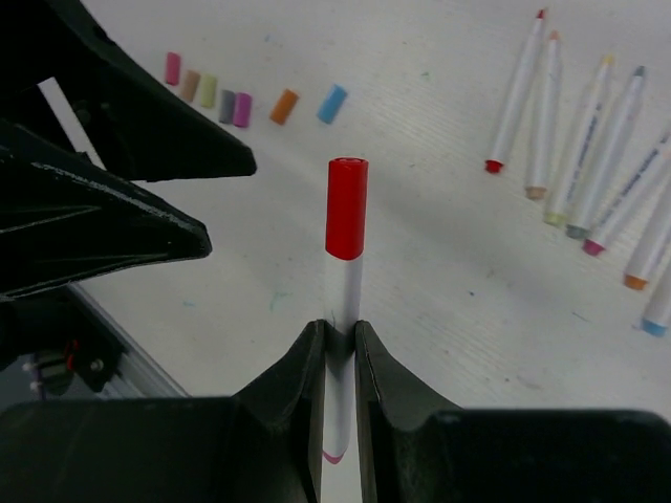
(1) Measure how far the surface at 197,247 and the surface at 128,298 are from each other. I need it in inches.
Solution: 15.0
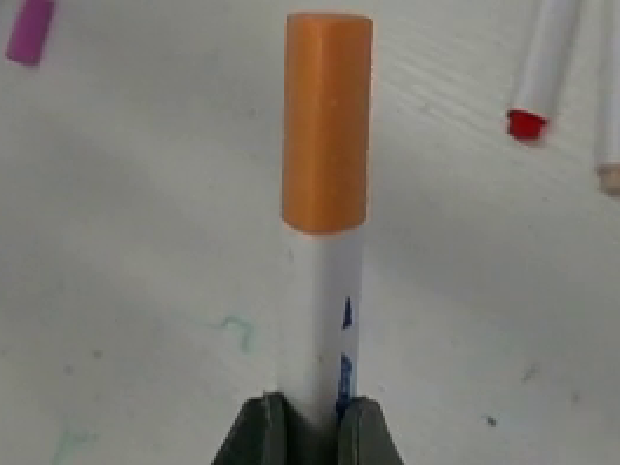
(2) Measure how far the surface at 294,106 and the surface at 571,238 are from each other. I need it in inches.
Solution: 6.9
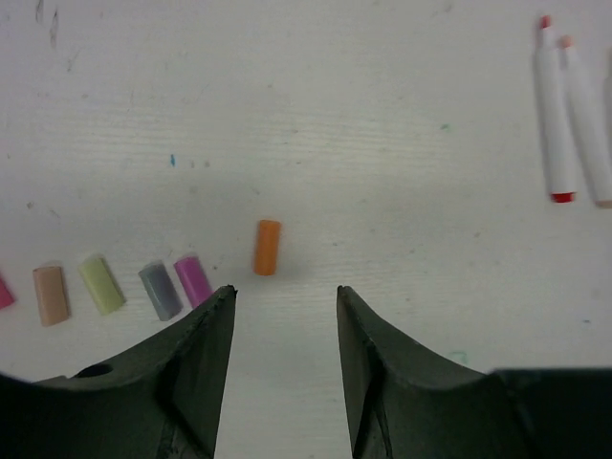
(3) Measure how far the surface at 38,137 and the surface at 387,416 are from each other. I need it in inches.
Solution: 8.5
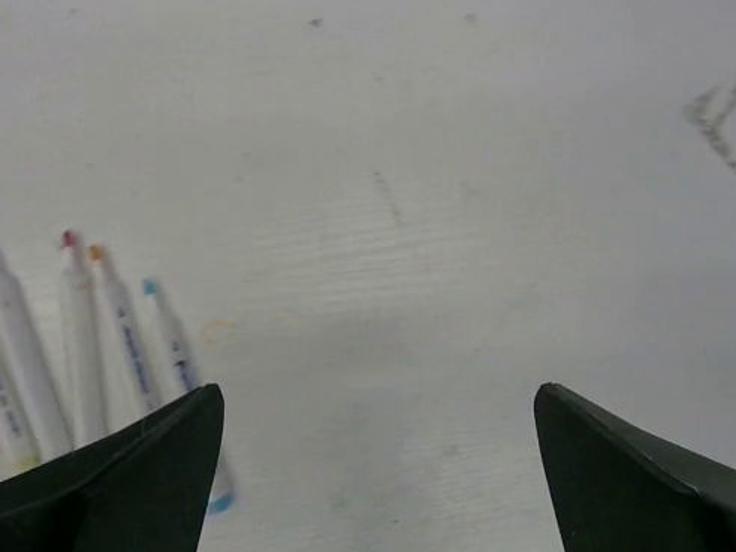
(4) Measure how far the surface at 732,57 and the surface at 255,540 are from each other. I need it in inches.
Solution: 13.2
